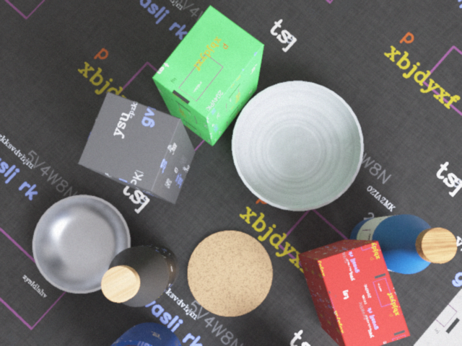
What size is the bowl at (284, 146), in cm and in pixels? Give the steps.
Real size ≈ 15.5 cm
Edge pixels: (232, 149), (362, 142)
Size in the image = √((362 − 232)² + (149 − 142)²) = 130 px
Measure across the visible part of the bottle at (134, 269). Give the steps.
Real size ≈ 5.8 cm
Edge pixels: (120, 252), (158, 296)
Size in the image = √((158 − 120)² + (296 − 252)²) = 58 px
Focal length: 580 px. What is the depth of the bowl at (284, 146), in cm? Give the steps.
Depth = focal length × real size / size in the image = 580 × 15.5 / 130 = 69.2 cm
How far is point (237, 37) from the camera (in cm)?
56.9
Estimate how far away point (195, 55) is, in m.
0.567
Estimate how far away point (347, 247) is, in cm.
58.8
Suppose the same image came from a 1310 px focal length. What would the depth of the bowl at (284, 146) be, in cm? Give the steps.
Depth = focal length × real size / size in the image = 1310 × 15.5 / 130 = 156.2 cm
